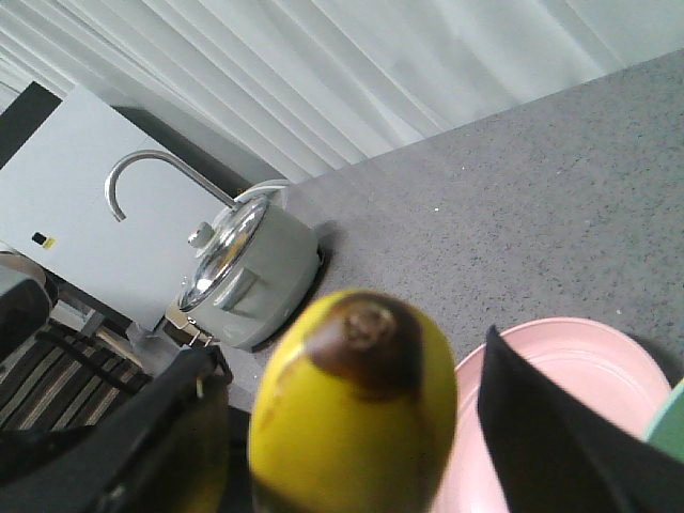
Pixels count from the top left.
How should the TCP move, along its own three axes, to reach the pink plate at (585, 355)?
Right by 16.1 cm, then down by 12.4 cm, then forward by 21.1 cm

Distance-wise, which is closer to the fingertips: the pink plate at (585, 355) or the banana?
The banana

